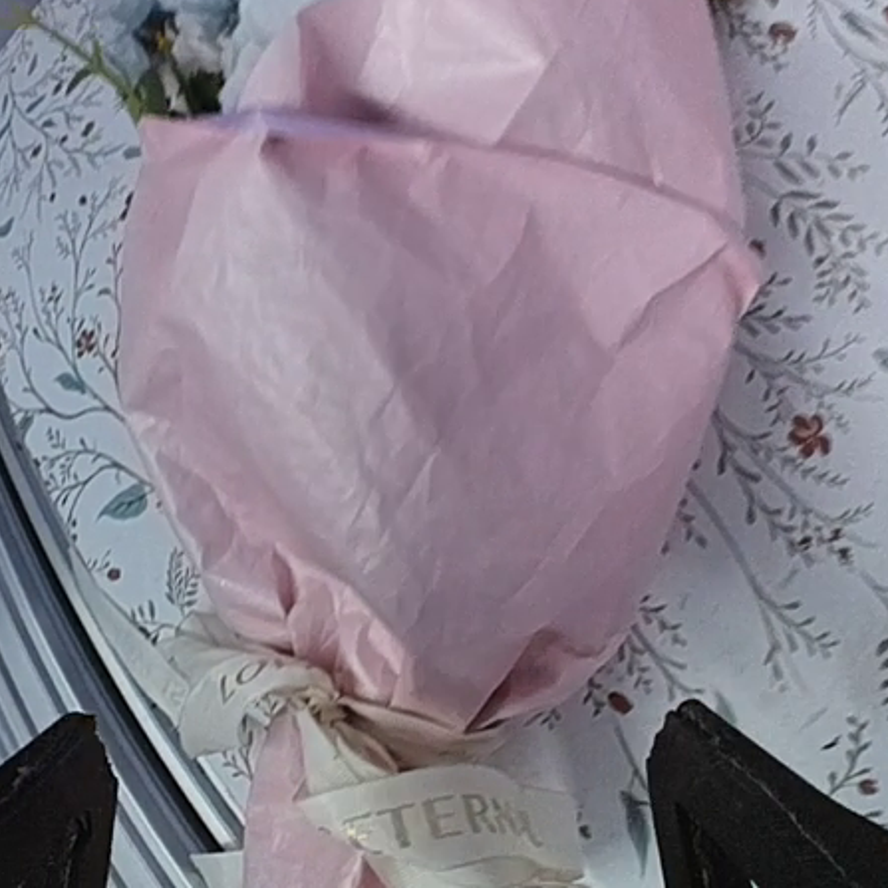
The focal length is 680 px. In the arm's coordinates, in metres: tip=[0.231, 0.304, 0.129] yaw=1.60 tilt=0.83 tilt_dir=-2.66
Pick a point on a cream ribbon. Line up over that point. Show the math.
Cream ribbon: at (455, 823)
Spot straight below the gripper: (475, 707)
Error right in the image ≈ -0.002 m
Error up in the image ≈ -0.024 m
Image right, in the arm's axes = (cos(yaw), sin(yaw)) = (cos(1.60), sin(1.60)) = (-0.029, 1.000)
Image up, in the arm's axes = (-sin(yaw), cos(yaw)) = (-1.000, -0.029)
Move = error right × image right + error up × image up = -0.002 × (-0.029, 1.000) + (-0.024) × (-1.000, -0.029) = (0.024, -0.001) m
New position = tip + move = (0.231, 0.304) + (0.024, -0.001) = (0.255, 0.303) m
Distance to move = √(0.024² + (-0.001)²) = 0.024 m
Lined up already (within 0.02 m)? 0.024 ≥ 0.02, so no
